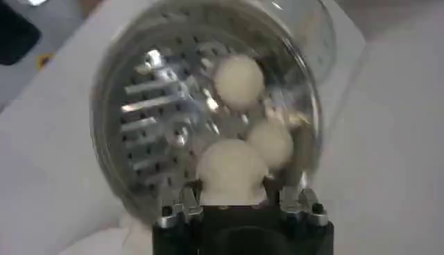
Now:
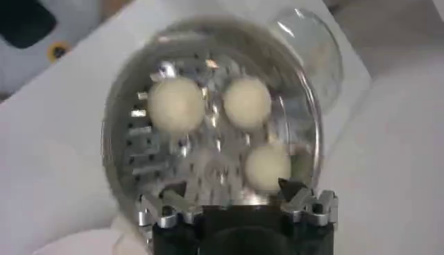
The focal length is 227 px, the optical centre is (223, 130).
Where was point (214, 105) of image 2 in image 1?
[205, 89]
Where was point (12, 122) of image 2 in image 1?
[8, 137]
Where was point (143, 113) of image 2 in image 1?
[134, 107]
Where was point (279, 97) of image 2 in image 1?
[272, 72]
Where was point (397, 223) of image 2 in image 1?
[408, 181]
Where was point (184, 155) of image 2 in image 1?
[183, 143]
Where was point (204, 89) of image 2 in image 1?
[192, 74]
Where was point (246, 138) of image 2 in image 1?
[243, 117]
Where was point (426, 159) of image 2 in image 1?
[431, 113]
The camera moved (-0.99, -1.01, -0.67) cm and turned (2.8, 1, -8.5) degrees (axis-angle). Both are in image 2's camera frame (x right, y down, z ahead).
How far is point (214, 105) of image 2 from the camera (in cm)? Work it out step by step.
In image 1: (205, 89)
Lens distortion: small
Without the rotation = (205, 89) rotated by (-2.8, -1, 8.5) degrees = (207, 98)
Shift in x = 207 − 214 = -7 px, too small to triangulate
Estimated depth ≈ 34.4 cm
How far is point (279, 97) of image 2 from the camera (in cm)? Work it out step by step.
In image 1: (272, 72)
Lens distortion: small
Without the rotation = (272, 72) rotated by (-2.8, -1, 8.5) degrees = (274, 91)
Shift in y = 91 − 97 = -6 px, too small to triangulate
Estimated depth ≈ 37.8 cm
